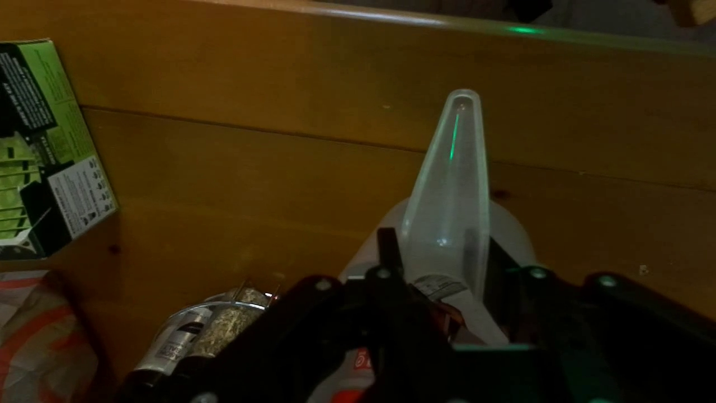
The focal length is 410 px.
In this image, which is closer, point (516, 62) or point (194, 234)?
point (516, 62)

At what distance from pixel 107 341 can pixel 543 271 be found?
0.442m

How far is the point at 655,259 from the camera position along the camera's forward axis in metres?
0.298

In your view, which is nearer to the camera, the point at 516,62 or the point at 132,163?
the point at 516,62

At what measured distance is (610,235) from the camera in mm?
296

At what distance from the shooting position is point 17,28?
30.2 cm

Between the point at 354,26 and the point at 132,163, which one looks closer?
the point at 354,26

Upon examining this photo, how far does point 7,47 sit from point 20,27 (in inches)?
2.61

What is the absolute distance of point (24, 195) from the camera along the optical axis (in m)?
0.264

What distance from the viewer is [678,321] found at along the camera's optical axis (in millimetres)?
101

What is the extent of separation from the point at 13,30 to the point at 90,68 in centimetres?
6.2

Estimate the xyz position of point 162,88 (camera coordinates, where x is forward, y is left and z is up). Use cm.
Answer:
(30.4, 14.6, 8.5)

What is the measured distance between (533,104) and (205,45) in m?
0.227

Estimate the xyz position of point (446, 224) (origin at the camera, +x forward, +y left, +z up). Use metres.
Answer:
(0.171, -0.036, -0.009)

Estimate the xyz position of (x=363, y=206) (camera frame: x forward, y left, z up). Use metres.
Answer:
(0.318, -0.002, -0.002)

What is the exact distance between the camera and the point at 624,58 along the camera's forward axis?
0.251m

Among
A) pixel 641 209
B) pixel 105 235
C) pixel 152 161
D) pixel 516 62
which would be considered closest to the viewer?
pixel 516 62

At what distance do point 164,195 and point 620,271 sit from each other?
0.362m

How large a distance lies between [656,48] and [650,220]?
0.375 ft

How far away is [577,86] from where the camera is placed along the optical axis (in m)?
0.261

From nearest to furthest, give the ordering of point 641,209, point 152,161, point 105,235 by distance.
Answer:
1. point 641,209
2. point 152,161
3. point 105,235

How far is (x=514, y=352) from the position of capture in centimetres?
9.4

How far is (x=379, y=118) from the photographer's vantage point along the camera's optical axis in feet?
0.949
